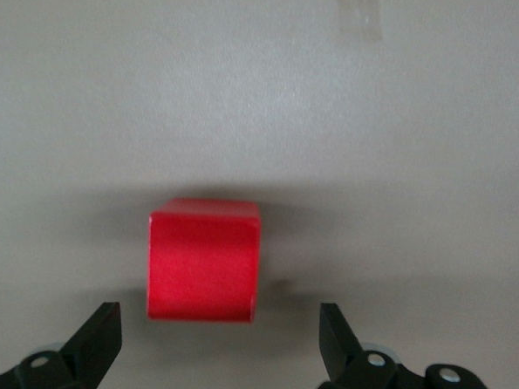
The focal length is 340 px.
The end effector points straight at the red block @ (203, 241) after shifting 0.3 inches to the left and 1.5 inches up.
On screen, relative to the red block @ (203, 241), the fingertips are lower.
